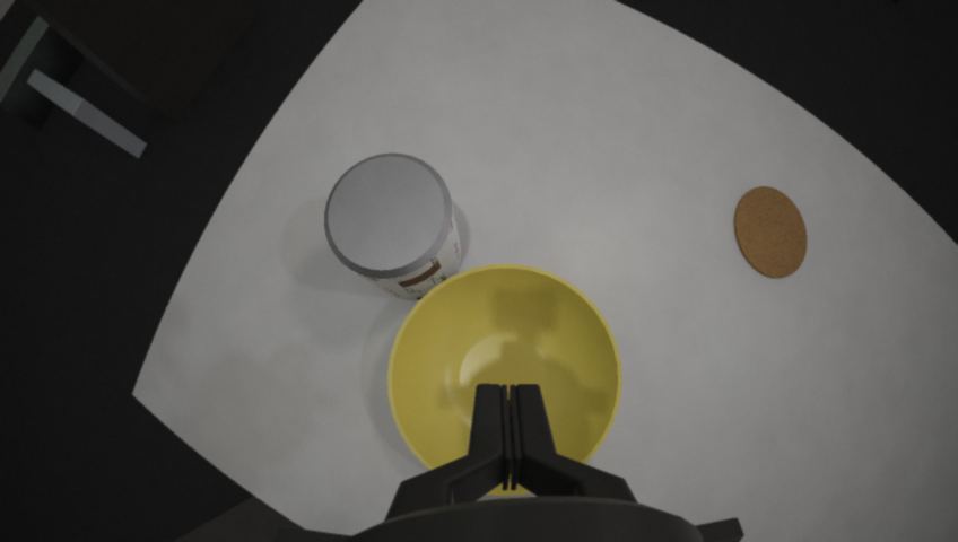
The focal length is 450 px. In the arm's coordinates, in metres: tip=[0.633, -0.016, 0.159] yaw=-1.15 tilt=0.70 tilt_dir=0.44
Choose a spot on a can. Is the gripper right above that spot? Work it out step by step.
Can: at (394, 225)
Where the gripper would land if it went straight down: (491, 371)
Error right in the image ≈ -0.055 m
Error up in the image ≈ 0.080 m
Image right, in the arm's axes = (cos(yaw), sin(yaw)) = (cos(-1.15), sin(-1.15)) = (0.408, -0.913)
Image up, in the arm's axes = (-sin(yaw), cos(yaw)) = (0.913, 0.408)
Move = error right × image right + error up × image up = -0.055 × (0.408, -0.913) + 0.080 × (0.913, 0.408) = (0.051, 0.083) m
New position = tip + move = (0.633, -0.016) + (0.051, 0.083) = (0.684, 0.067) m
Length of the move = √(0.051² + 0.083²) = 0.097 m
Lined up (within 0.02 m)? 0.097 ≥ 0.02, so no
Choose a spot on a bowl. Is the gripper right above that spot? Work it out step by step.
Bowl: at (503, 348)
Where the gripper would land if it went straight down: (491, 371)
Error right in the image ≈ 0.009 m
Error up in the image ≈ 0.017 m
Image right, in the arm's axes = (cos(yaw), sin(yaw)) = (cos(-1.15), sin(-1.15)) = (0.408, -0.913)
Image up, in the arm's axes = (-sin(yaw), cos(yaw)) = (0.913, 0.408)
Move = error right × image right + error up × image up = 0.009 × (0.408, -0.913) + 0.017 × (0.913, 0.408) = (0.019, -0.001) m
New position = tip + move = (0.633, -0.016) + (0.019, -0.001) = (0.652, -0.017) m
Length of the move = √(0.019² + (-0.001)²) = 0.019 m
Lined up (within 0.02 m)? 0.019 < 0.02, so yes
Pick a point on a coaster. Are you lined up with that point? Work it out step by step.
Coaster: at (771, 232)
Where the gripper would land if it went straight down: (491, 371)
Error right in the image ≈ 0.254 m
Error up in the image ≈ 0.115 m
Image right, in the arm's axes = (cos(yaw), sin(yaw)) = (cos(-1.15), sin(-1.15)) = (0.408, -0.913)
Image up, in the arm's axes = (-sin(yaw), cos(yaw)) = (0.913, 0.408)
Move = error right × image right + error up × image up = 0.254 × (0.408, -0.913) + 0.115 × (0.913, 0.408) = (0.209, -0.185) m
New position = tip + move = (0.633, -0.016) + (0.209, -0.185) = (0.842, -0.201) m
Length of the move = √(0.209² + (-0.185)²) = 0.279 m
Lined up (within 0.02 m)? 0.279 ≥ 0.02, so no
